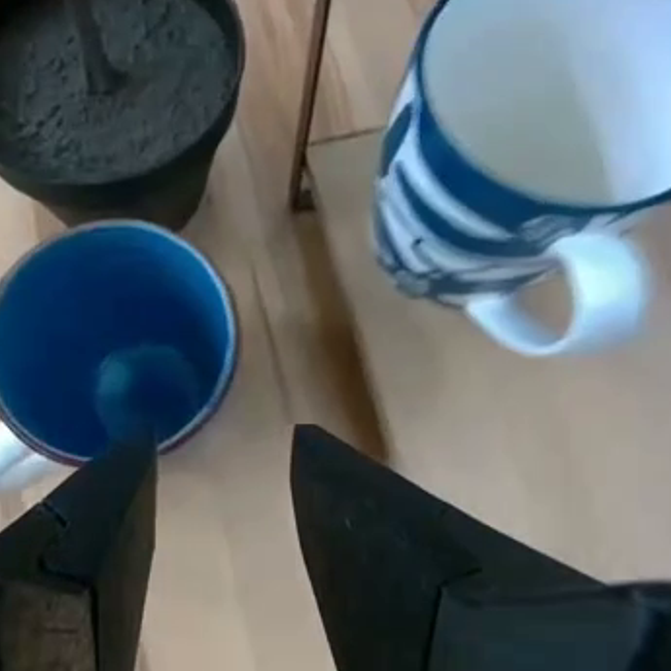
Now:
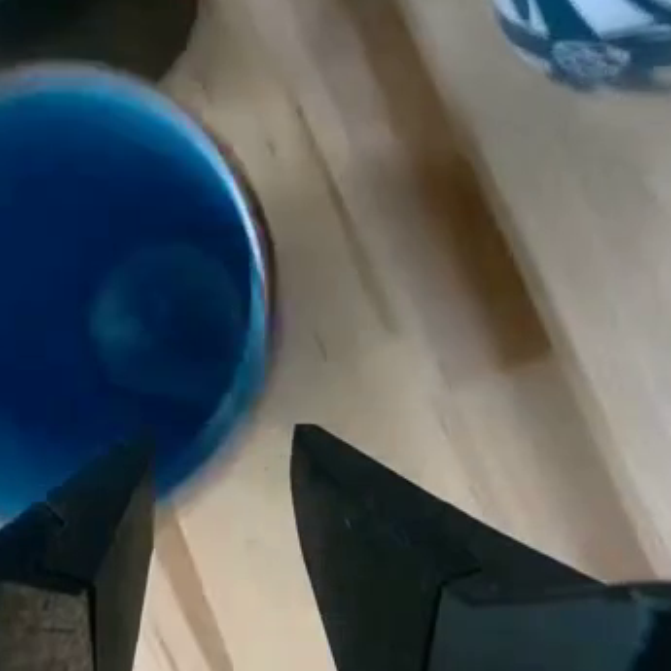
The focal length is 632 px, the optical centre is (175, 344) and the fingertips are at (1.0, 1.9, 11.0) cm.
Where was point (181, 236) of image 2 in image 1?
[170, 337]
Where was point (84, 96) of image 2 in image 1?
[159, 241]
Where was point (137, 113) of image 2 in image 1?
[184, 257]
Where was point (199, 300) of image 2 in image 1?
[171, 381]
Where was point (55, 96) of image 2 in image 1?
[142, 237]
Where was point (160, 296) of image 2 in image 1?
[145, 374]
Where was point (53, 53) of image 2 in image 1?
[125, 215]
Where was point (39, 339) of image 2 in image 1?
[68, 383]
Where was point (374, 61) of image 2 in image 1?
[305, 260]
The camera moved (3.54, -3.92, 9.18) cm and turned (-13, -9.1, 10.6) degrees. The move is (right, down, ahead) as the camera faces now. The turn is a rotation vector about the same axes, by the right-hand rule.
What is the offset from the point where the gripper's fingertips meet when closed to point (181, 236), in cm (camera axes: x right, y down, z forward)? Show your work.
Same point in image 1: (170, 337)
Lens distortion: small
Without the rotation = (170, 337) rotated by (13, 9.1, -10.6) degrees = (257, 182)
Disparity in x = 257 − 181 = 76 px
Pixels from centre = 257 − 175 = 82 px
Depth = (focal length × move right − pixels from centre × move ahead) ÷ disparity = (632 × 3.54 − 82 × 9.18) ÷ 76 = (2237.28 − 752.76) ÷ 76 = 1484.52 ÷ 76 = 19.5 cm
Right of the camera = (x − centre x) × depth ÷ focal length = (181 − 175) × 19.5 ÷ 632 = 0.2 cm
Down from the camera = (y − centre y) × depth ÷ focal length = (236 − 344) × 19.5 ÷ 632 = -3.3 cm
Offset = (right, down, depth) − fingertips = (0.2, -3.3, 19.5) − (1.0, 1.9, 11.0) = (-0.8, -5.2, 8.5) cm
Would closing now pinch that exact spot? no
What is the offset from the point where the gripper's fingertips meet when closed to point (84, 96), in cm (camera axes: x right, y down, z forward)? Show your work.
Same point in image 1: (159, 241)
Lens distortion: small
Without the rotation = (159, 241) rotated by (13, 9.1, -10.6) degrees = (228, 80)
Disparity in x = 228 − 84 = 144 px
Pixels from centre = 228 − 175 = 53 px
Depth = (focal length × move right − pixels from centre × move ahead) ÷ disparity = (632 × 3.54 − 53 × 9.18) ÷ 144 = (2237.28 − 486.54) ÷ 144 = 1750.74 ÷ 144 = 12.2 cm
Right of the camera = (x − centre x) × depth ÷ focal length = (84 − 175) × 12.2 ÷ 632 = -1.8 cm
Down from the camera = (y − centre y) × depth ÷ focal length = (96 − 344) × 12.2 ÷ 632 = -4.8 cm
Offset = (right, down, depth) − fingertips = (-1.8, -4.8, 12.2) − (1.0, 1.9, 11.0) = (-2.8, -6.7, 1.2) cm
Would closing now pinch that exact spot? no
